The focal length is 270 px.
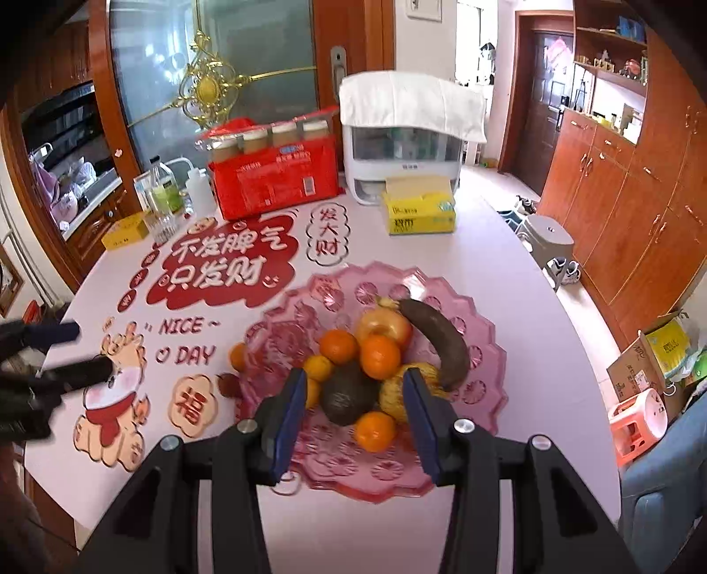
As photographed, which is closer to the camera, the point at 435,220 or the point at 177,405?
the point at 177,405

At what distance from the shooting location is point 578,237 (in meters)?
1.346

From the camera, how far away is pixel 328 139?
50.8cm

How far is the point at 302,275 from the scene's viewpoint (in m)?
0.437

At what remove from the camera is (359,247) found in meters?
0.477

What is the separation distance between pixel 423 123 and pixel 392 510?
578mm

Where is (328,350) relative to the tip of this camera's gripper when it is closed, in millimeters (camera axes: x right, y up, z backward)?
(-30, -16, -167)

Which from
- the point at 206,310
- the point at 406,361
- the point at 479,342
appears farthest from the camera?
the point at 206,310

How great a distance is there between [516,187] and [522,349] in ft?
9.021

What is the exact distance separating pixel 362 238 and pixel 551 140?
106.73 inches

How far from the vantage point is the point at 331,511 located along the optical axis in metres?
0.216

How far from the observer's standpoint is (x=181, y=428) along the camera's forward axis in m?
0.269

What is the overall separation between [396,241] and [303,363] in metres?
0.290

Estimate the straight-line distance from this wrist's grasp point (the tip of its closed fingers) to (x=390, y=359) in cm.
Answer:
12.7

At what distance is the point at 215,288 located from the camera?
1.405 feet

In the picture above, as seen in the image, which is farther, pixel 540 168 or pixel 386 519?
pixel 540 168

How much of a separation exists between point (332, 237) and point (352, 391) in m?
0.326

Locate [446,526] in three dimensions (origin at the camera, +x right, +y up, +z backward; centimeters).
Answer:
(9.5, -23.0, -19.5)

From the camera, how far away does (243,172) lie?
0.488 meters

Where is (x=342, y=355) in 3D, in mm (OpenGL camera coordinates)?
(-13, -57, -293)

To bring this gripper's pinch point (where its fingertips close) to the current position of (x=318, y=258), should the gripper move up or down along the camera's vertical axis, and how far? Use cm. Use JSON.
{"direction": "up", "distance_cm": 11.4}

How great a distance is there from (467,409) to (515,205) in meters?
2.383

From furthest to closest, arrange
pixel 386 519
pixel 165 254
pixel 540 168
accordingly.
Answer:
1. pixel 540 168
2. pixel 165 254
3. pixel 386 519

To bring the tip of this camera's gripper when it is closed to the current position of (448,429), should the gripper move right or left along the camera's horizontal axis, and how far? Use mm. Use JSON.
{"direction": "right", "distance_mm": 29}

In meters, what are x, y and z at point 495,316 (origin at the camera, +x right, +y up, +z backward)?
(0.212, -0.019, -0.365)

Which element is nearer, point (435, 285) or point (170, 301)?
point (435, 285)

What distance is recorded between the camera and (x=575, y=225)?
135.9cm
